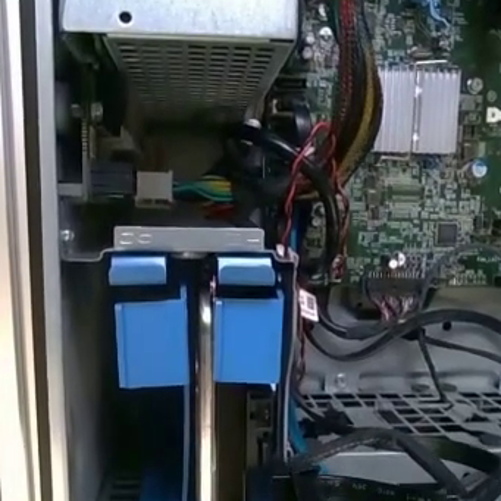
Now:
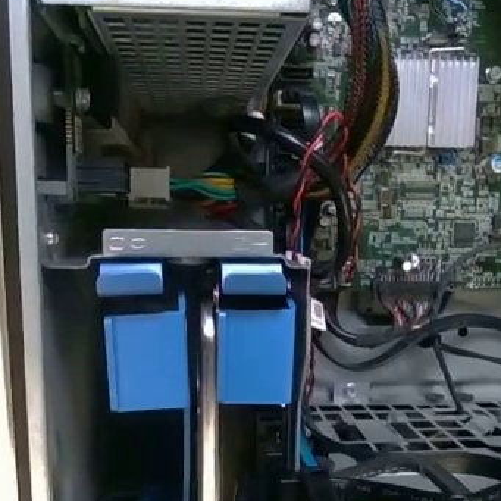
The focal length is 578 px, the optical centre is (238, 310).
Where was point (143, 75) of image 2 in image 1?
[149, 88]
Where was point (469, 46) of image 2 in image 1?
[452, 59]
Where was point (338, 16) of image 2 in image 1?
[329, 31]
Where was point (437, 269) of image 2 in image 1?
[422, 267]
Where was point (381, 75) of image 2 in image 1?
[366, 88]
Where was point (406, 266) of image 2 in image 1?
[392, 264]
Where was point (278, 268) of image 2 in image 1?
[268, 261]
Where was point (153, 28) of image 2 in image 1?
[159, 51]
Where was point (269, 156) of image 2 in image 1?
[265, 160]
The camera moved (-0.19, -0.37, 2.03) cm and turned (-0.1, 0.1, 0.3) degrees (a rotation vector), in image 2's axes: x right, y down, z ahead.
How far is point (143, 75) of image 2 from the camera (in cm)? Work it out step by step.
Match in image 1: (149, 88)
Lens distortion: small
With the camera's turn undone = (149, 88) rotated by (0.1, -0.1, -0.3) degrees = (147, 87)
Disparity in y = 87 - 75 = 12 px
Pixels from centre = 87 - 310 = -223 px
Depth = (focal length * move down - pixels from centre * move ahead) / disparity = (578 * (-0.37) - (-223) * 2.03) / 12 = (-213.86 - (-452.69)) / 12 = 238.83 / 12 = 19.9 cm
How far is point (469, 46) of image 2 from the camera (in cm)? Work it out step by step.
Match in image 1: (452, 59)
Lens distortion: small
With the camera's turn undone = (452, 59) rotated by (0.1, -0.1, -0.3) degrees = (450, 57)
Disparity in x = 450 - 469 = -19 px
Pixels from centre = 450 - 238 = 212 px
Depth = (focal length * move right - pixels from centre * move ahead) / disparity = (578 * (-0.19) - 212 * 2.03) / (-19) = (-109.82 - 430.36) / (-19) = -540.18 / (-19) = 28.4 cm
